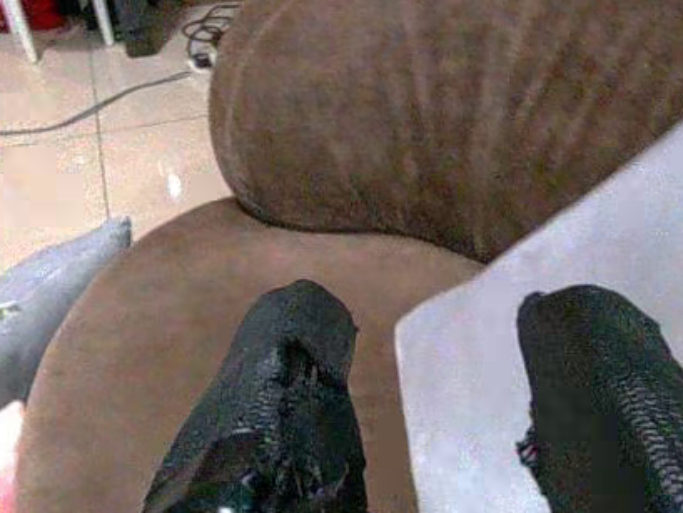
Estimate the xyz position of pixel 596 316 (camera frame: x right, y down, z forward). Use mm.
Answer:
(31, 7, 81)

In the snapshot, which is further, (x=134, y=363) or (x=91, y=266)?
(x=91, y=266)

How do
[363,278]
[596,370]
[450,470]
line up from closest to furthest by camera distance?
1. [596,370]
2. [450,470]
3. [363,278]

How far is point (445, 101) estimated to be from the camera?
0.665 metres

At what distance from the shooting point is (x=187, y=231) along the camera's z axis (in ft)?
2.522

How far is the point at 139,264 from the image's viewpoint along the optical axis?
728mm

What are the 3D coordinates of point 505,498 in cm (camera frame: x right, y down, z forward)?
(9.8, 14.5, 40.3)

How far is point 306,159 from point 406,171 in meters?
0.105

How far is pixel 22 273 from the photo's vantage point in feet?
2.465

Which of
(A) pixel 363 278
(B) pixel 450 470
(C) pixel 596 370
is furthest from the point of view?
(A) pixel 363 278

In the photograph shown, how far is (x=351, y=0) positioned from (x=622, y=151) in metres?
0.292

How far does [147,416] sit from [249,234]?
24.7 centimetres

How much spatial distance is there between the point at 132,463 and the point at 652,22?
55.0 centimetres

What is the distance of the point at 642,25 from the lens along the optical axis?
55.3 cm

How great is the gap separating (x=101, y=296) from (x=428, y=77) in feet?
1.286

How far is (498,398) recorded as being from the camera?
1.407 ft

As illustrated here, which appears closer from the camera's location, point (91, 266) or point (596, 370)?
point (596, 370)

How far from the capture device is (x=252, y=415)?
7.0cm

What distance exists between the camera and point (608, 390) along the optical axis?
0.070 m

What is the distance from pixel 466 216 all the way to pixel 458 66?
0.155 meters

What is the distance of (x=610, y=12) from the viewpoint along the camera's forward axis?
1.873 feet

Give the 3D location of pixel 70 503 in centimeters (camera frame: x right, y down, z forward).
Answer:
(-20.3, 18.6, 52.6)

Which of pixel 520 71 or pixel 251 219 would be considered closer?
pixel 520 71
